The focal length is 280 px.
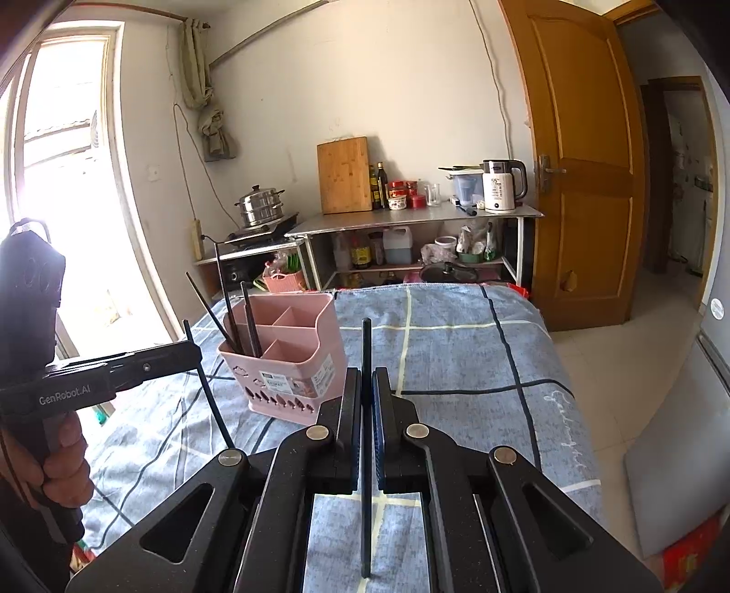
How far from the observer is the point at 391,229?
1.520 m

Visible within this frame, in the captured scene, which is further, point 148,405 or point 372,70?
point 372,70

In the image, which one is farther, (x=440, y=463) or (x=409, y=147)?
(x=409, y=147)

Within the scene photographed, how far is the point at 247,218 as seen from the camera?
4.646 feet

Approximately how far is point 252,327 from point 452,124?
155.7 cm

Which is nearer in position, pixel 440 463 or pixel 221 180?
pixel 440 463

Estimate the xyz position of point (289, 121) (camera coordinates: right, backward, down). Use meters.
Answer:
(-0.450, -1.408, -1.130)

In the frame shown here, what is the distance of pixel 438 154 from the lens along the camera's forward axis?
1369 millimetres

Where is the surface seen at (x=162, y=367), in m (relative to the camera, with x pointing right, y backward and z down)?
(-0.119, -0.133, 0.036)

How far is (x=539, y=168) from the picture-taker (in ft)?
3.257

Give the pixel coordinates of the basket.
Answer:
(292, 356)

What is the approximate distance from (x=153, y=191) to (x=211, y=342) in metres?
1.172

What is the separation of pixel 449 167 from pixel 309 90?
0.956m

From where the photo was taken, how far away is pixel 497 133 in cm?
122.8

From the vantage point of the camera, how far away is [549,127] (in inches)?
34.49

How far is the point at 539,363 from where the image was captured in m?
0.337

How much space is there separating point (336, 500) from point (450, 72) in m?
1.804

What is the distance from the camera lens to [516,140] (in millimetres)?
1219
